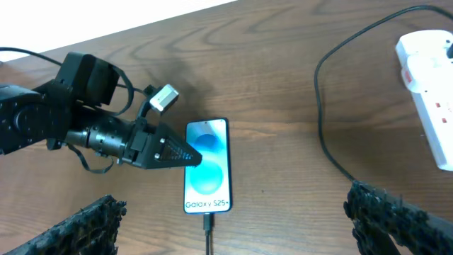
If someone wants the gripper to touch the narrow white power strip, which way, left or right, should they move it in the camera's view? right
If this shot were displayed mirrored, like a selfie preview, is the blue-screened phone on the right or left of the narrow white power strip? right
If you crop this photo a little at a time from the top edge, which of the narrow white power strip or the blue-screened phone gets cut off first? the narrow white power strip
